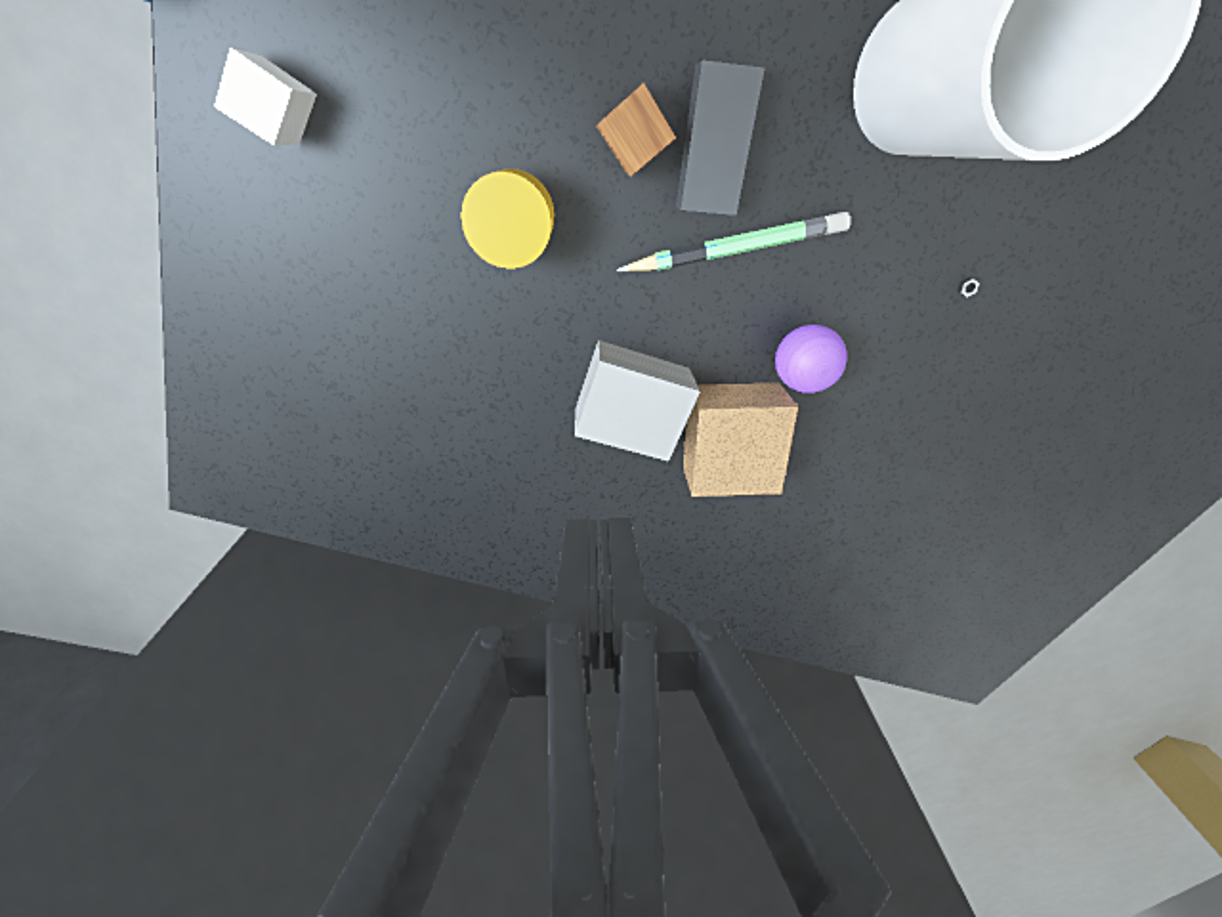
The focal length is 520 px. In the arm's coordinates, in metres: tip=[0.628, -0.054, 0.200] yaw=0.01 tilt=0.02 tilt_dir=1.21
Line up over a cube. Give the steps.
Cube: pixel (636, 130)
Going straight down, the gripper lands at: (590, 316)
Error right in the image ≈ 0.026 m
Error up in the image ≈ 0.100 m
Image right, in the arm's axes = (cos(yaw), sin(yaw)) = (cos(0.01), sin(0.01)) = (1.000, 0.010)
Image up, in the arm's axes = (-sin(yaw), cos(yaw)) = (-0.010, 1.000)
Move = error right × image right + error up × image up = 0.026 × (1.000, 0.010) + 0.100 × (-0.010, 1.000) = (0.025, 0.100) m
New position = tip + move = (0.628, -0.054) + (0.025, 0.100) = (0.653, 0.046) m
Distance to move = √(0.025² + 0.100²) = 0.103 m
Lined up to begin with (within 0.02 m)? 0.103 ≥ 0.02, so no
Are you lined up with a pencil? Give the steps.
Pencil: pixel (743, 243)
Going straight down, the gripper lands at: (590, 316)
Error right in the image ≈ 0.091 m
Error up in the image ≈ 0.043 m
Image right, in the arm's axes = (cos(yaw), sin(yaw)) = (cos(0.01), sin(0.01)) = (1.000, 0.010)
Image up, in the arm's axes = (-sin(yaw), cos(yaw)) = (-0.010, 1.000)
Move = error right × image right + error up × image up = 0.091 × (1.000, 0.010) + 0.043 × (-0.010, 1.000) = (0.091, 0.044) m
New position = tip + move = (0.628, -0.054) + (0.091, 0.044) = (0.719, -0.010) m
Distance to move = √(0.091² + 0.044²) = 0.101 m
Lined up (within 0.02 m)? 0.101 ≥ 0.02, so no
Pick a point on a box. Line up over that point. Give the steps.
Box: pixel (739, 440)
Going straight down, the gripper lands at: (590, 316)
Error right in the image ≈ 0.096 m
Error up in the image ≈ -0.072 m
Image right, in the arm's axes = (cos(yaw), sin(yaw)) = (cos(0.01), sin(0.01)) = (1.000, 0.010)
Image up, in the arm's axes = (-sin(yaw), cos(yaw)) = (-0.010, 1.000)
Move = error right × image right + error up × image up = 0.096 × (1.000, 0.010) + (-0.072) × (-0.010, 1.000) = (0.097, -0.071) m
New position = tip + move = (0.628, -0.054) + (0.097, -0.071) = (0.725, -0.125) m
Distance to move = √(0.097² + (-0.071)²) = 0.120 m
Lined up to begin with (within 0.02 m)? 0.120 ≥ 0.02, so no
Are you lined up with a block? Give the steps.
Block: pixel (634, 402)
Going straight down, the gripper lands at: (590, 316)
Error right in the image ≈ 0.027 m
Error up in the image ≈ -0.043 m
Image right, in the arm's axes = (cos(yaw), sin(yaw)) = (cos(0.01), sin(0.01)) = (1.000, 0.010)
Image up, in the arm's axes = (-sin(yaw), cos(yaw)) = (-0.010, 1.000)
Move = error right × image right + error up × image up = 0.027 × (1.000, 0.010) + (-0.043) × (-0.010, 1.000) = (0.027, -0.043) m
New position = tip + move = (0.628, -0.054) + (0.027, -0.043) = (0.655, -0.097) m
Distance to move = √(0.027² + (-0.043)²) = 0.051 m
Lined up (within 0.02 m)? 0.051 ≥ 0.02, so no
